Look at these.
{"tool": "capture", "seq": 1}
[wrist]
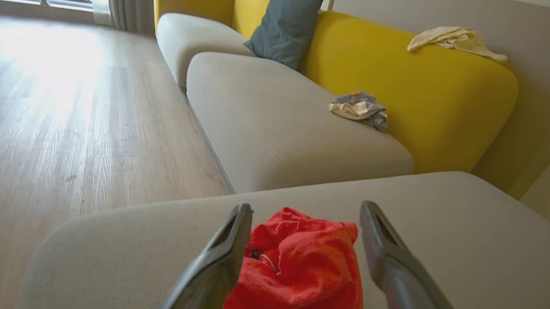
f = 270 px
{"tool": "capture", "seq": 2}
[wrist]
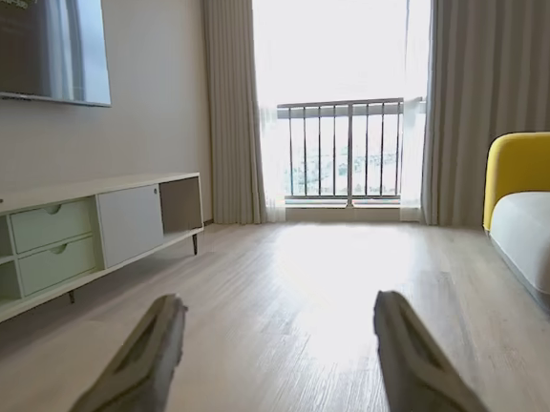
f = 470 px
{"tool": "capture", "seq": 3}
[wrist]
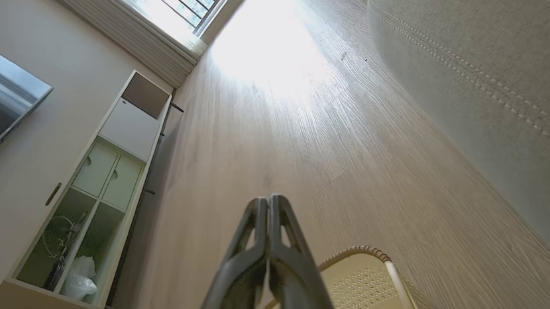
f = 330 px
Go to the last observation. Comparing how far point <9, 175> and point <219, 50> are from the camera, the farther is point <219, 50>.
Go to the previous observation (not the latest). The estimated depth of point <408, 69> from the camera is 341.7 centimetres.
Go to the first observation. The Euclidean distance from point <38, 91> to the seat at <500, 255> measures 194.9 centimetres.
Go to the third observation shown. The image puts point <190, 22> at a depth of 342.4 centimetres.
